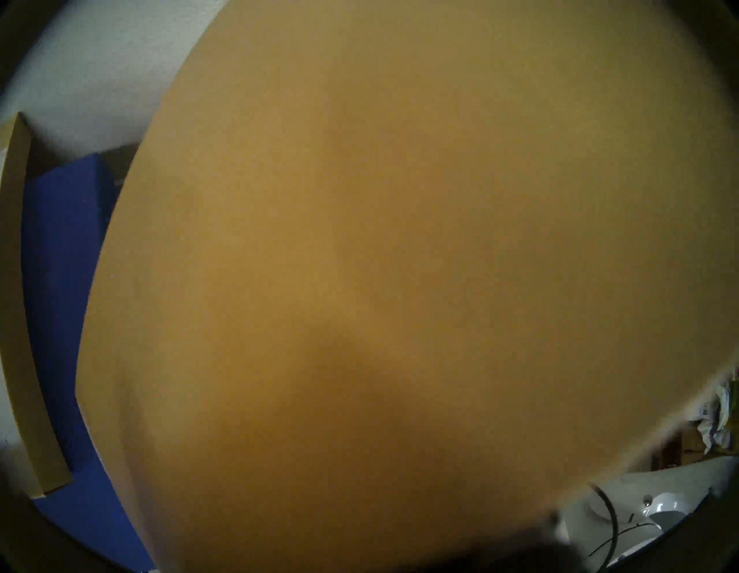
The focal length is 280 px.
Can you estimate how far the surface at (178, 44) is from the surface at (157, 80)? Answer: I'd say 4.1 centimeters.
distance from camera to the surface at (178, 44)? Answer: Somewhere near 17.1 centimeters.
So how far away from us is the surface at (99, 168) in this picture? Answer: Depth: 17.1 centimeters.
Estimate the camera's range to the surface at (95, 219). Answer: About 16.0 centimeters from the camera.
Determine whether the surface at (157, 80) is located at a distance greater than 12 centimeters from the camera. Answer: yes
